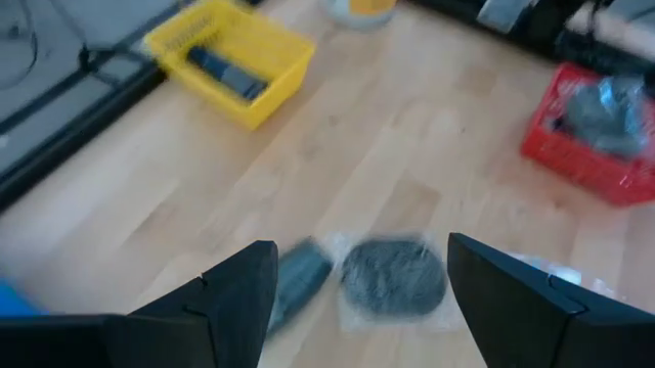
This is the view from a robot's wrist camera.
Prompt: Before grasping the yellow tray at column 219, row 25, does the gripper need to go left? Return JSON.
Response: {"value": true}

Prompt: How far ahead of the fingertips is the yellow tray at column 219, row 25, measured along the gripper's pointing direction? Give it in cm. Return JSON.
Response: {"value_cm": 36.0}

